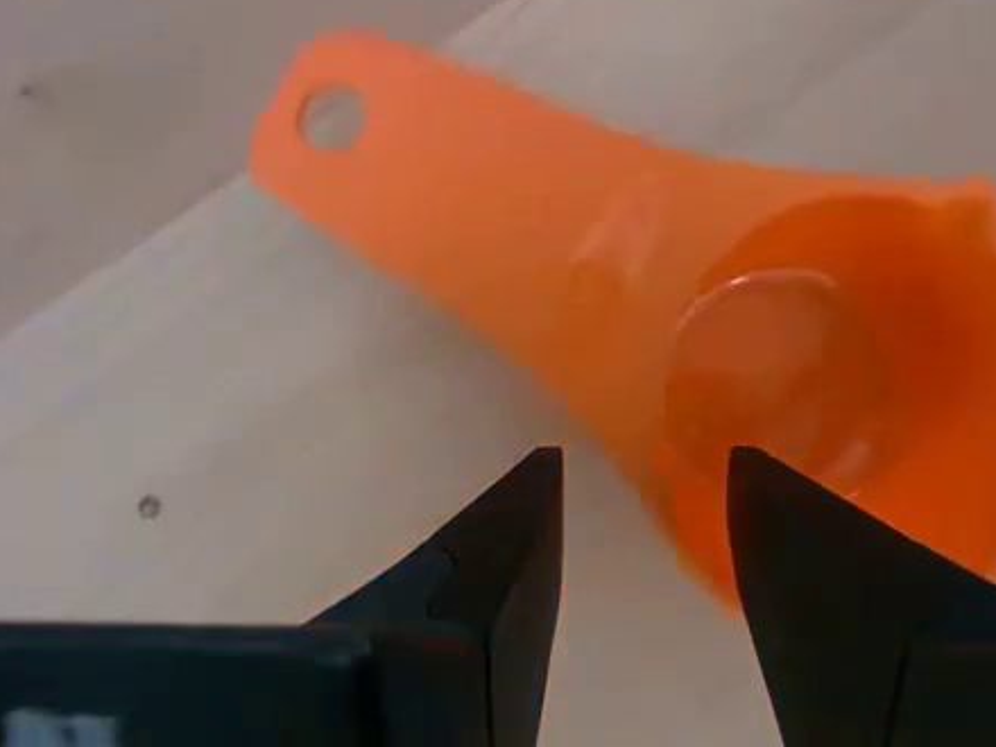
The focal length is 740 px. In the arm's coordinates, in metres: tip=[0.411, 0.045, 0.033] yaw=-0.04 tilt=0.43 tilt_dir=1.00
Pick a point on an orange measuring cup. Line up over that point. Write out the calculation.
Orange measuring cup: pixel (818, 363)
Spot straight below the gripper: (643, 477)
Error right in the image ≈ 0.039 m
Error up in the image ≈ 0.018 m
Image right, in the arm's axes = (cos(yaw), sin(yaw)) = (cos(-0.04), sin(-0.04)) = (0.999, -0.040)
Image up, in the arm's axes = (-sin(yaw), cos(yaw)) = (0.040, 0.999)
Move = error right · image right + error up · image up = 0.039 · (0.999, -0.040) + 0.018 · (0.040, 0.999) = (0.040, 0.016) m
Target = tip + move = (0.411, 0.045) + (0.040, 0.016) = (0.451, 0.061) m
Length of the move = √(0.040² + 0.016²) = 0.043 m
Lined up already (within 0.02 m)? 0.043 ≥ 0.02, so no
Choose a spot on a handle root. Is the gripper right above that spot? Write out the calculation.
Handle root: pixel (623, 385)
Spot straight below the gripper: (643, 477)
Error right in the image ≈ -0.005 m
Error up in the image ≈ 0.014 m
Image right, in the arm's axes = (cos(yaw), sin(yaw)) = (cos(-0.04), sin(-0.04)) = (0.999, -0.040)
Image up, in the arm's axes = (-sin(yaw), cos(yaw)) = (0.040, 0.999)
Move = error right · image right + error up · image up = -0.005 · (0.999, -0.040) + 0.014 · (0.040, 0.999) = (-0.004, 0.014) m
Target = tip + move = (0.411, 0.045) + (-0.004, 0.014) = (0.407, 0.059) m
Length of the move = √((-0.004)² + 0.014²) = 0.015 m
Lined up (within 0.02 m)? 0.015 < 0.02, so yes
